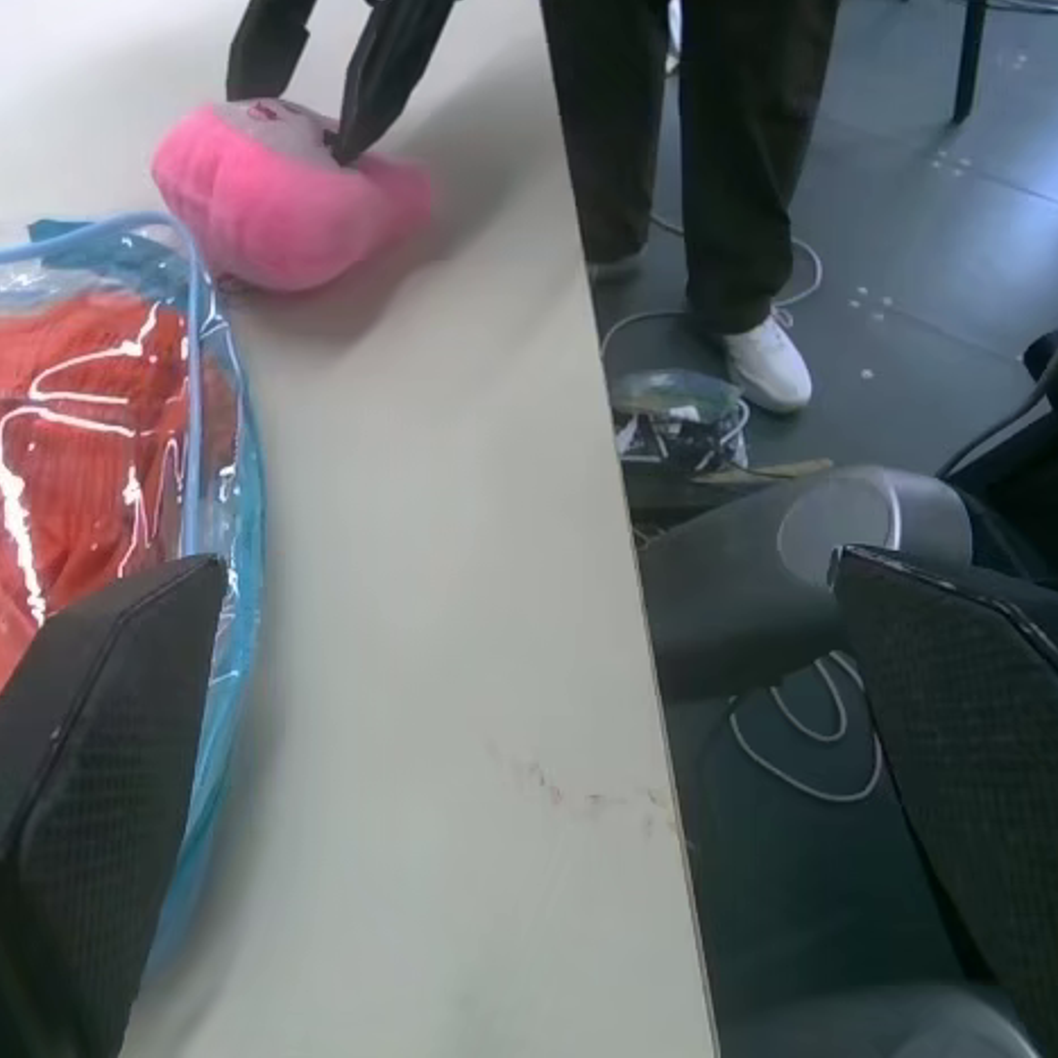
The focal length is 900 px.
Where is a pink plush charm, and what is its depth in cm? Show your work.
Location: (282, 218)
Endpoints: (166, 141), (376, 251)
Size in pixels = √((376 - 166)² + (251 - 141)²) = 237 px
True size ≈ 7.9 cm
Depth = focal length · true size / size in pixels = 900 · 7.9 / 237 = 30.0 cm
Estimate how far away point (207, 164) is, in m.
0.29
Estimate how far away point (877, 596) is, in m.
0.09
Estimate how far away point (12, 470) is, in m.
0.26
